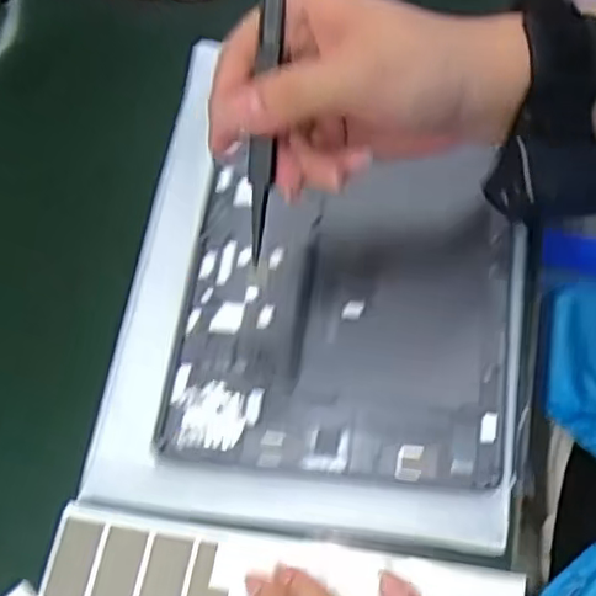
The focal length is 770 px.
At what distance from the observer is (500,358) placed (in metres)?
0.373

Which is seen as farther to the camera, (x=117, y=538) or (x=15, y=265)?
(x=15, y=265)

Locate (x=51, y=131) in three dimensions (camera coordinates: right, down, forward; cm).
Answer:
(-15.0, -10.1, 50.2)

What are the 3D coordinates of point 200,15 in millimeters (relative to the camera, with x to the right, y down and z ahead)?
(-62, -182, 533)

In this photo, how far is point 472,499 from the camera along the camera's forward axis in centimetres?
34.5

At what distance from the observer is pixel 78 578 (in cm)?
35.9

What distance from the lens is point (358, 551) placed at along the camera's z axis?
0.346m

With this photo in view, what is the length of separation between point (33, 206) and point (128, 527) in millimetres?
208

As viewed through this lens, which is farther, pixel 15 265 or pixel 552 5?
pixel 15 265

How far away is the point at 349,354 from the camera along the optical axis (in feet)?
1.283

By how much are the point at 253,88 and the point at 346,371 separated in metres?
0.142

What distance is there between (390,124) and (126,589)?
0.786 ft

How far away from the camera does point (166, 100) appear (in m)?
0.515

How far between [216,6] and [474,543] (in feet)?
1.247

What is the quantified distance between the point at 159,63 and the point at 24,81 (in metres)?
0.084

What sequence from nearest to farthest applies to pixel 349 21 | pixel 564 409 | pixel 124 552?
pixel 349 21, pixel 124 552, pixel 564 409

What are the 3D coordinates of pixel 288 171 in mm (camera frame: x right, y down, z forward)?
(-3, -54, 343)

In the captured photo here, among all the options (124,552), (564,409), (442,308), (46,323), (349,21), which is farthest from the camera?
(564,409)

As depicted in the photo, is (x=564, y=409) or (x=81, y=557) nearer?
(x=81, y=557)

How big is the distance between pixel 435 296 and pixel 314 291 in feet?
0.216

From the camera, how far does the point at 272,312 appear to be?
405mm

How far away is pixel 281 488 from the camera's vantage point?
36.1 cm

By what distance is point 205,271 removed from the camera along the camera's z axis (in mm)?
427
